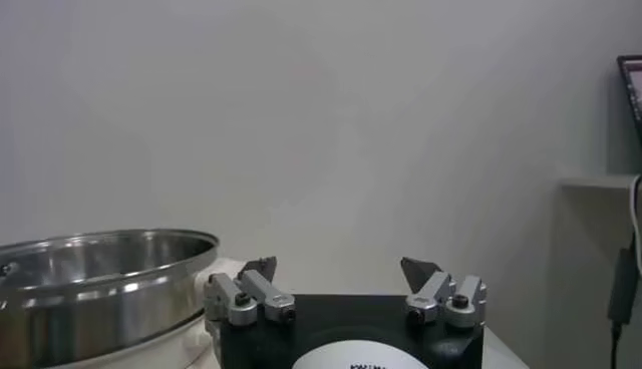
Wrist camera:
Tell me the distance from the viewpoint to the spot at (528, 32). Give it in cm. Roughly 73.2 cm.
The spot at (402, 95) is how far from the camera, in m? About 0.707 m.
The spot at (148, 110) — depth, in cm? Looks like 63.6 cm.
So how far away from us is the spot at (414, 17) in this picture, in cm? I'd estimate 68.0 cm.
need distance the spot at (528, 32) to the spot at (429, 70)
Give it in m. 0.251 m or so.
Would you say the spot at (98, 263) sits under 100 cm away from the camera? yes
